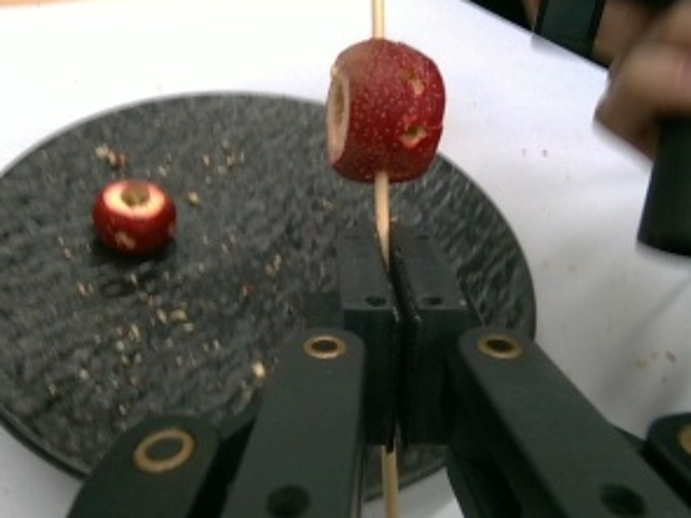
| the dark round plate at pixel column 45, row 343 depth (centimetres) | 15.1 |
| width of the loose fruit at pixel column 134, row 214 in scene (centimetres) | 2.8 |
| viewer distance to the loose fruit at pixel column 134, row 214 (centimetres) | 18.3 |
